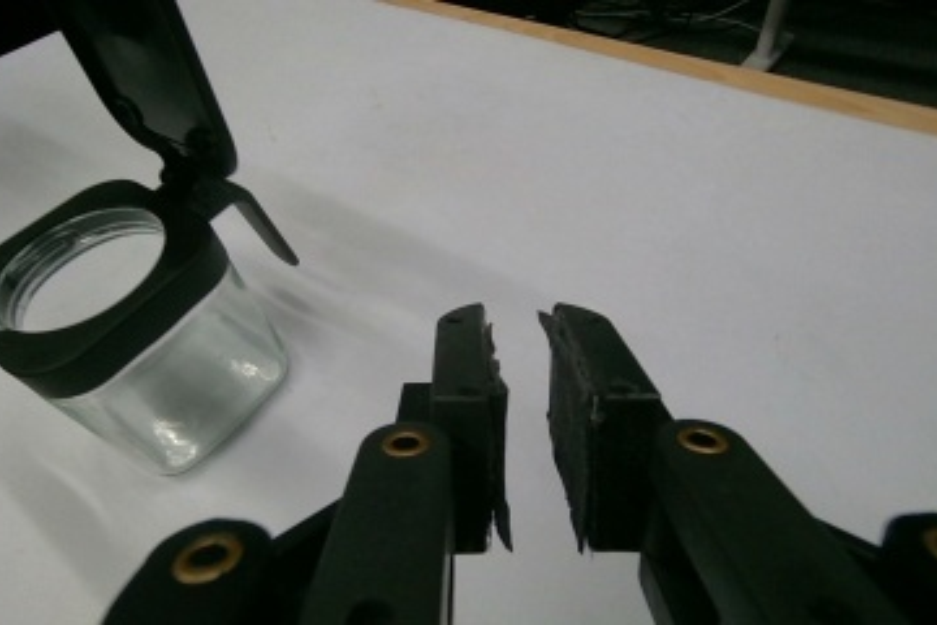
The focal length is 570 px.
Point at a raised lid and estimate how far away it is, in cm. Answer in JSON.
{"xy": [154, 79], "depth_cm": 18.4}
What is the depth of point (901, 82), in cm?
141.8
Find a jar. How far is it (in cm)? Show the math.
Pixel: (126, 345)
Edge pixels: (81, 423), (208, 78)
Span in the image = √((208 - 81)² + (423 - 78)²) = 368 px
Physical span ≈ 12.0 cm
Depth = focal length × physical span / span in the image = 570 × 12.0 / 368 = 18.6 cm
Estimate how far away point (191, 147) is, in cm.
19.7
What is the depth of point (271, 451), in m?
0.228
